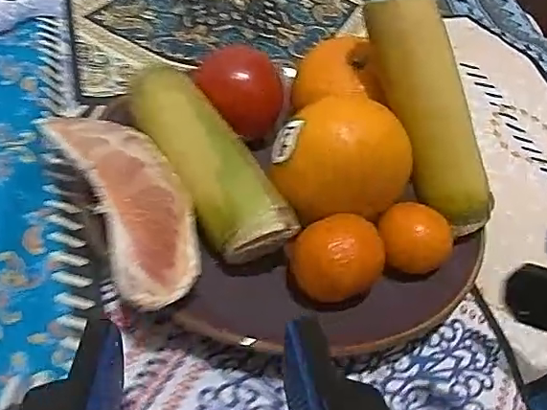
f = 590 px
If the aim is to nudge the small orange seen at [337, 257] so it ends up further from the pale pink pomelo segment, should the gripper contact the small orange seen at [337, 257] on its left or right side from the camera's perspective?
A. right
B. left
B.
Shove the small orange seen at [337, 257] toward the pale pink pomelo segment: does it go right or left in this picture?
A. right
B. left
B.
